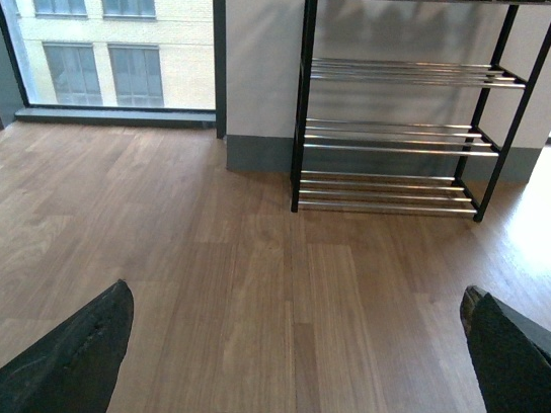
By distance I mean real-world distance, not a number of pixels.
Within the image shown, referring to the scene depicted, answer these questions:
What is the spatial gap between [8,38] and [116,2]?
0.42 metres

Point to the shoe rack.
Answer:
(394, 134)

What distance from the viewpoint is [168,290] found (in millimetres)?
801

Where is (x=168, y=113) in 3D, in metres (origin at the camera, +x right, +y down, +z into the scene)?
(-0.414, -0.358, 1.548)

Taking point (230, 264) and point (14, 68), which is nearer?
point (230, 264)

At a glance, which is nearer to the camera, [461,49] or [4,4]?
[461,49]

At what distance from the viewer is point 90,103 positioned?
1521 millimetres

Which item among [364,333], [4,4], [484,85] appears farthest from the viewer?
[4,4]

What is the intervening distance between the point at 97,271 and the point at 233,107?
1.869ft

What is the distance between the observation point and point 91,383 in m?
0.08

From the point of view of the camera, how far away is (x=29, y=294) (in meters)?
0.77

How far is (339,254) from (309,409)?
0.38 metres

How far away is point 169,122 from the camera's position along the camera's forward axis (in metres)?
1.52

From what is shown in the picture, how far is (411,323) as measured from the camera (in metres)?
0.76

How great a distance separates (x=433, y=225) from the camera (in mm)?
1043

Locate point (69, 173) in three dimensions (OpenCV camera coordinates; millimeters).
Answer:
(-633, -101, 1209)

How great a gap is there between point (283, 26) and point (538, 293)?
2.725 ft

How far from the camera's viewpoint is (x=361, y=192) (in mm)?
1148
